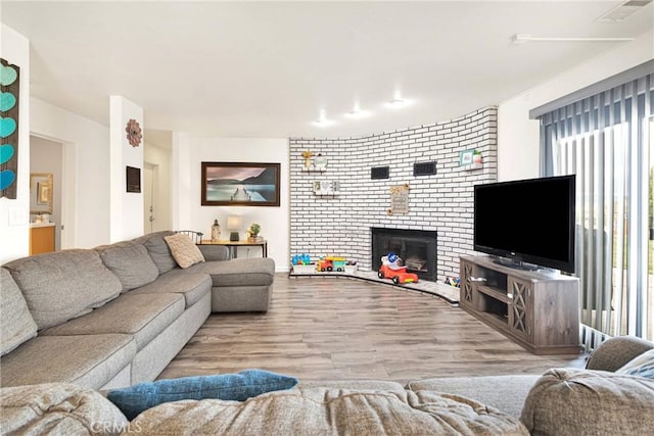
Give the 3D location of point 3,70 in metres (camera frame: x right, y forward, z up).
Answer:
(-2.25, 2.41, 1.03)

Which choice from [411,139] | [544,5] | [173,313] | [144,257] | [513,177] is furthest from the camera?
[411,139]

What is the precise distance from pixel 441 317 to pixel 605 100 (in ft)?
8.00

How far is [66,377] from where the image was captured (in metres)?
1.49

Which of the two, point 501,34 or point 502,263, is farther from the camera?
point 502,263

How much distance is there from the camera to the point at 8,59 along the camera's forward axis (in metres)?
2.49

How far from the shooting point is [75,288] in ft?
7.44

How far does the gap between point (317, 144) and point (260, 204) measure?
153 cm

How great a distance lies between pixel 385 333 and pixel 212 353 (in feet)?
5.01

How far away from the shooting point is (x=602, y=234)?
281 centimetres

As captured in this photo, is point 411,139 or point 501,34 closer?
point 501,34

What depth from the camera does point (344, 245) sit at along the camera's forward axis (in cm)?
640

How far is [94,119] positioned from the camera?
5152mm

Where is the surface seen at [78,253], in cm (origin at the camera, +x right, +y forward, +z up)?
(-184, 257, -27)

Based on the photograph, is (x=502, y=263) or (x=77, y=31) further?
(x=502, y=263)

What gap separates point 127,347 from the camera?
6.23ft

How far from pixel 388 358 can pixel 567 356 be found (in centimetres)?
144

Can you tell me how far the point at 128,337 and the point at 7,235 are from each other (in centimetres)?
140

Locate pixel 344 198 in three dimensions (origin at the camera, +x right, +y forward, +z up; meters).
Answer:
(0.33, 6.39, 0.36)

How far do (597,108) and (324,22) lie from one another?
234 centimetres

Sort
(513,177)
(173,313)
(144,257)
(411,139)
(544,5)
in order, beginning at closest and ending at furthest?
(544,5) < (173,313) < (144,257) < (513,177) < (411,139)

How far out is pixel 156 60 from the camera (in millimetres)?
2979

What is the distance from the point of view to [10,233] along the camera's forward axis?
8.27 feet
